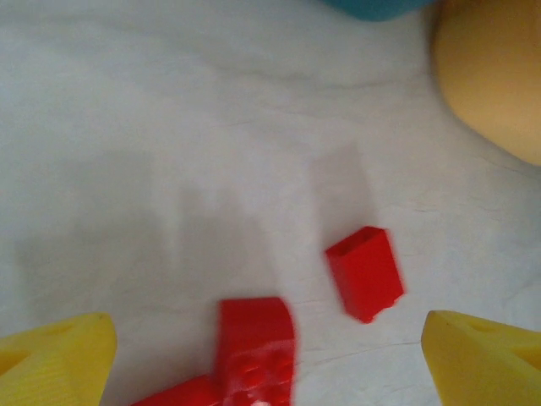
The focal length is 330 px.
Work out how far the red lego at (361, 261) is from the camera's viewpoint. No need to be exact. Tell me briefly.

6 inches.

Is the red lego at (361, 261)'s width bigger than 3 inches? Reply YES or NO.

NO.

